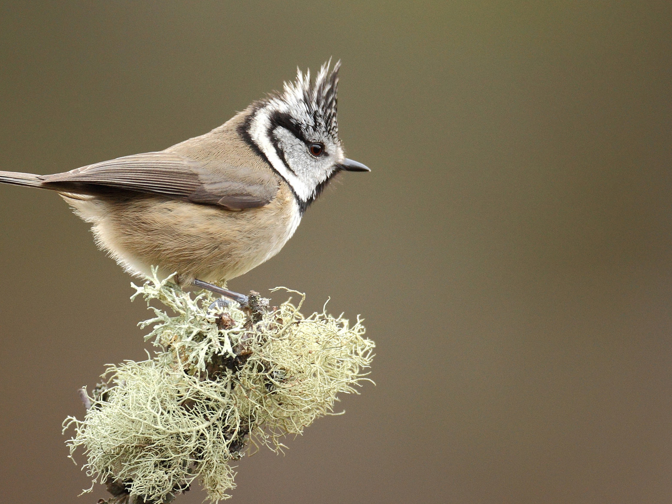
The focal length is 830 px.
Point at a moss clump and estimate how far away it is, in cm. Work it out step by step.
Position in the image: (213, 393)
Endpoints: (71, 452), (360, 326)
Size in pixels = √((360 - 71)² + (452 - 326)²) = 315 px
Physical size ≈ 8.2 cm
Distance from the camera = focal length × physical size / size in pixels = 830 × 8.2 / 315 = 21.6 cm
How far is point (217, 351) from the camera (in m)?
0.211
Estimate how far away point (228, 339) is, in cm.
20.9
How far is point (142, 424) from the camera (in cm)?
21.1
